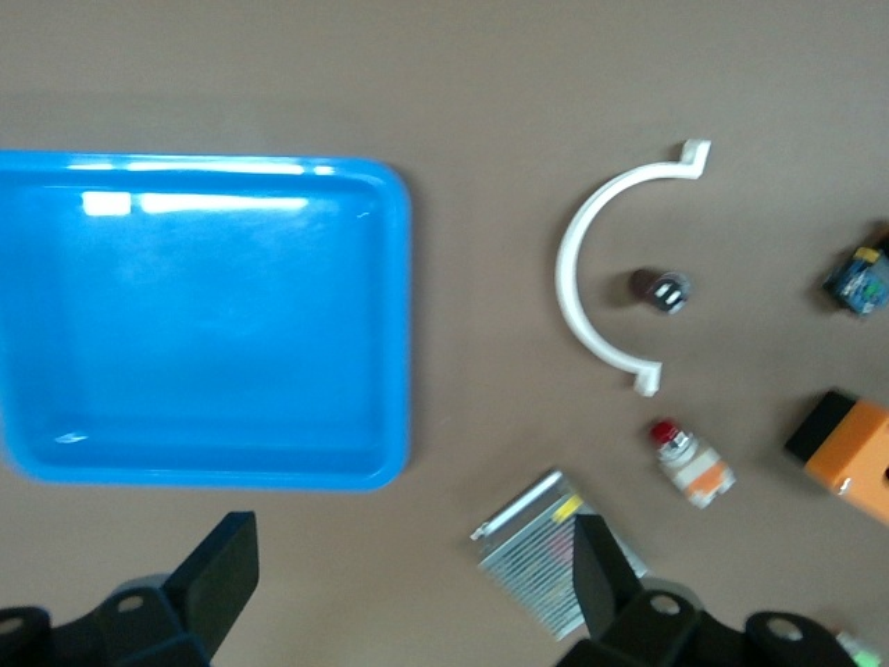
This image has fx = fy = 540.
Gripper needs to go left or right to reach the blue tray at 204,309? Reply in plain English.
Left, judging by the image.
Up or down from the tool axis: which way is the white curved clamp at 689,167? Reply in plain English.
You'd move up.
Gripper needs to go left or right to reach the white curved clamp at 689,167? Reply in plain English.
Right, judging by the image.
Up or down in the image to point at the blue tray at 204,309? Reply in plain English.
In the picture, up.
